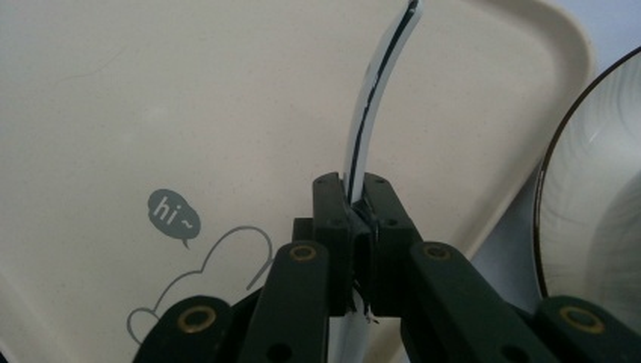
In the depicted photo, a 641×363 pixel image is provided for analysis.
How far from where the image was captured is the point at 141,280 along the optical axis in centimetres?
15.0

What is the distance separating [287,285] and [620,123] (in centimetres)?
14.9

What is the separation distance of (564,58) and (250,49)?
15.2 centimetres

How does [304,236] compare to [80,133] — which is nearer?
[304,236]

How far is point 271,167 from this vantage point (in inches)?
6.16

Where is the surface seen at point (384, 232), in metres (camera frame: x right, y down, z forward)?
(0.015, 0.012, 0.077)

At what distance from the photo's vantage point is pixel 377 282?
0.079m

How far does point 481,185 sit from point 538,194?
0.106ft

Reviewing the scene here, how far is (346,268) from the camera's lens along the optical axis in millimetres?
80

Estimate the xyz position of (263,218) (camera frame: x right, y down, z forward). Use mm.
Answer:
(-26, 17, 150)

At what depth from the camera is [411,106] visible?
0.155m

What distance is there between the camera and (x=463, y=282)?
6.2 cm

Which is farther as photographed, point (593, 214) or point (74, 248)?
point (74, 248)

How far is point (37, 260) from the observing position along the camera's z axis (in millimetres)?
159

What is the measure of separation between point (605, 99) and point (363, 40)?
0.104m

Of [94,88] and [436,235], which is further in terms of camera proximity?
[94,88]

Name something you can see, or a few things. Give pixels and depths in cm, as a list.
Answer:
- tray (188,114): 17.0 cm
- spoon (371,97): 9.6 cm

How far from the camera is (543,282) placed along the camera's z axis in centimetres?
10.4
